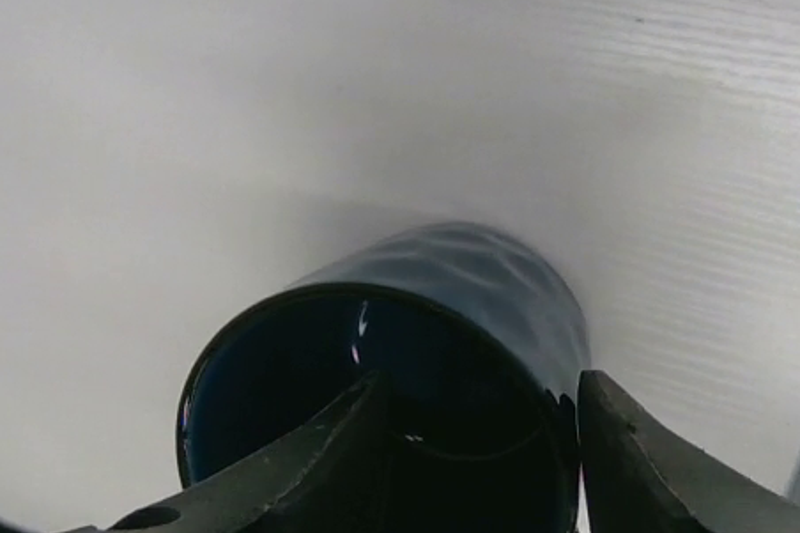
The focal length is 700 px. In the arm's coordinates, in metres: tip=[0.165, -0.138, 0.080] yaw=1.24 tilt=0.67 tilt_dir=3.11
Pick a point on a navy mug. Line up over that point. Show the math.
Navy mug: at (468, 284)
Going straight down, the gripper lands at: (541, 300)
Gap right in the image: about -0.009 m
Gap up in the image: about 0.017 m
Image right, in the arm's axes = (cos(yaw), sin(yaw)) = (cos(1.24), sin(1.24)) = (0.325, 0.946)
Image up, in the arm's axes = (-sin(yaw), cos(yaw)) = (-0.946, 0.325)
Move = gap right * image right + gap up * image up = -0.009 * (0.325, 0.946) + 0.017 * (-0.946, 0.325) = (-0.019, -0.003) m
Target = tip + move = (0.165, -0.138) + (-0.019, -0.003) = (0.146, -0.141) m
Length of the move = sqrt((-0.019)^2 + (-0.003)^2) = 0.019 m
Lined up before moving (within 0.02 m)? 0.019 < 0.02, so yes
